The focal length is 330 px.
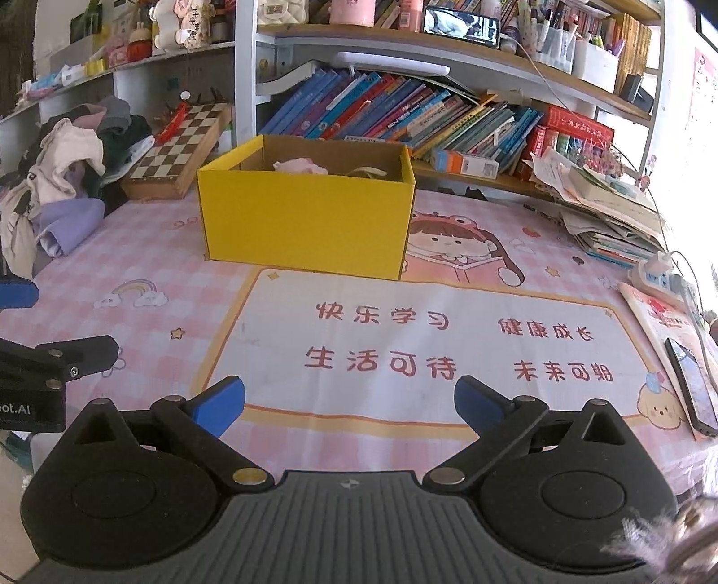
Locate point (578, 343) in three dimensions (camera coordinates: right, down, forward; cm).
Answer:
(26.7, 5.2, 31.9)

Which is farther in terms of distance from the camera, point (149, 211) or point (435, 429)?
point (149, 211)

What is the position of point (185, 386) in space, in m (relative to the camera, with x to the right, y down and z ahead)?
(-0.135, 0.073, 0.250)

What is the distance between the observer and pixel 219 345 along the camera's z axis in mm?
290

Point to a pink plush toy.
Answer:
(302, 165)

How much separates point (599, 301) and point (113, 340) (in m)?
0.55

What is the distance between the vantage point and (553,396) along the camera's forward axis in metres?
0.26

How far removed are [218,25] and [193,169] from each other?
0.38 meters

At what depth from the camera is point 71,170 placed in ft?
1.42

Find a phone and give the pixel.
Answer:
(693, 387)

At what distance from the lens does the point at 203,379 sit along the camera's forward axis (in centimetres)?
25.8

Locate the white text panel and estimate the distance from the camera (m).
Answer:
(430, 346), 0.309 m

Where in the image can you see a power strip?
(659, 274)

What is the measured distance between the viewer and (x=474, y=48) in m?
0.48

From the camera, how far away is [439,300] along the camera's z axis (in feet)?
1.19

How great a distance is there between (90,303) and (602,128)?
3.560ft

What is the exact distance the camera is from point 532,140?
2.058ft

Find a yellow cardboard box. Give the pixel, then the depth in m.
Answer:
(308,224), 0.353 m

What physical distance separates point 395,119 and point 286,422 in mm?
658

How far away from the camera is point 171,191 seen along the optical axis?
0.54 m

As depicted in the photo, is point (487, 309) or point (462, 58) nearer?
point (487, 309)

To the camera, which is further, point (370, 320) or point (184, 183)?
point (184, 183)
